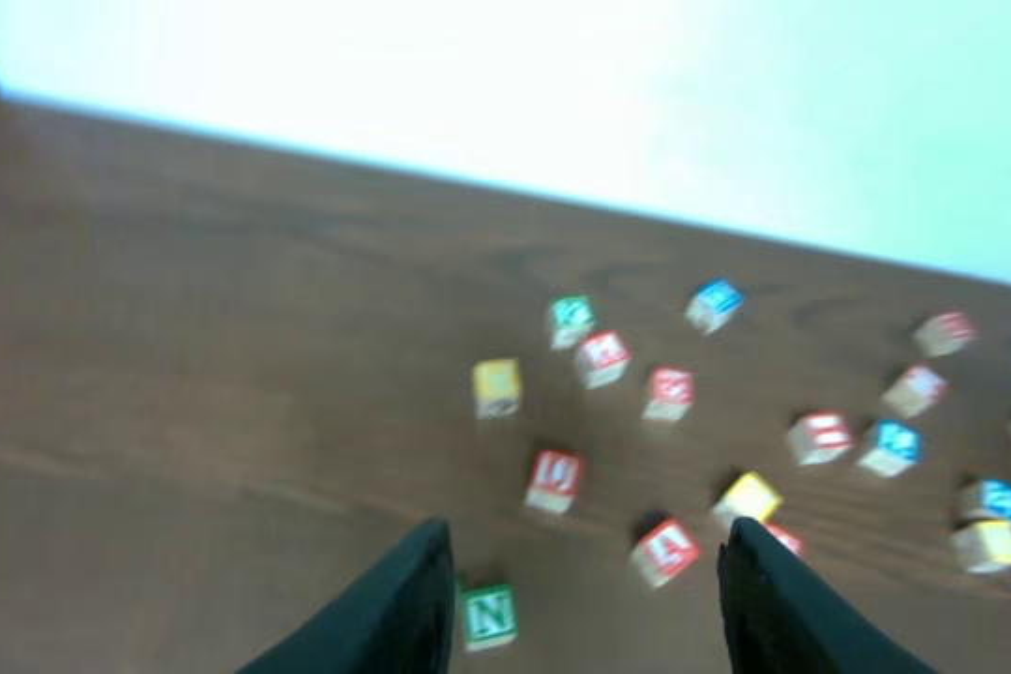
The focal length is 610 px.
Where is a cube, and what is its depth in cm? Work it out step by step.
Location: (667, 551)
Edges: (640, 572), (688, 534)
Apparent size = √((688 − 640)² + (572 − 534)²) = 61 px
True size ≈ 4.3 cm
Depth = focal length × true size ÷ apparent size = 610 × 4.3 ÷ 61 = 43.0 cm
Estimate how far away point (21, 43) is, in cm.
54.8
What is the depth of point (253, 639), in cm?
36.6
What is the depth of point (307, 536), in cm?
40.6
